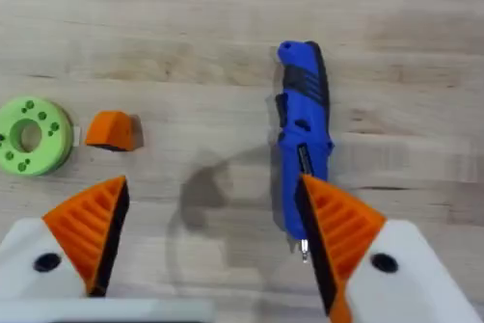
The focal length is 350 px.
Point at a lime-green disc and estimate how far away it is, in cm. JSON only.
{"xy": [27, 110], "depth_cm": 39.1}
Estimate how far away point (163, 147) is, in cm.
40.0
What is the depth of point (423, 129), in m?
0.383
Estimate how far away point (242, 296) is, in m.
0.390
